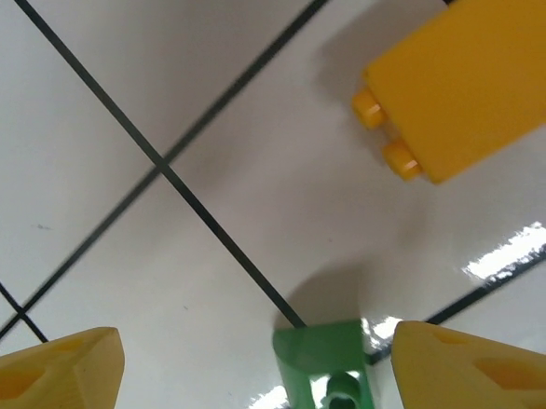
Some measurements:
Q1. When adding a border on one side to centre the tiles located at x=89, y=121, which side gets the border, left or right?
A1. left

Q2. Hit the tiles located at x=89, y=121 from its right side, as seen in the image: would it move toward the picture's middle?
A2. no

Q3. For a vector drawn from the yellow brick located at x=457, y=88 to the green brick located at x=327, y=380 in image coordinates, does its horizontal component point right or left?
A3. left

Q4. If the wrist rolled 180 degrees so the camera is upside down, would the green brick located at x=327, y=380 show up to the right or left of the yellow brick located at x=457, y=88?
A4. right

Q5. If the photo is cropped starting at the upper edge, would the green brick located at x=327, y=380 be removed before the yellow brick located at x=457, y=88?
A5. no

